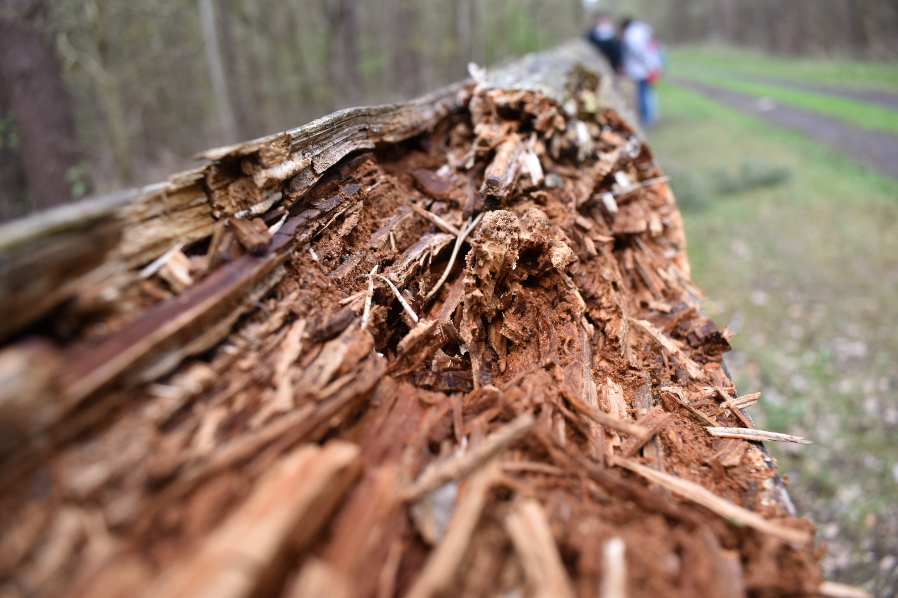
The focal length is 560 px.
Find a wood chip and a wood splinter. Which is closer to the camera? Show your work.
Wood chip: at (715, 502), depth ≈ 26.6 cm
Wood splinter: at (756, 435), depth ≈ 31.6 cm
Comparison: 26.6 < 31.6
Closer: wood chip
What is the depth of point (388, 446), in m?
0.271
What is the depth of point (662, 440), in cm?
31.0
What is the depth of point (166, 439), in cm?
22.8
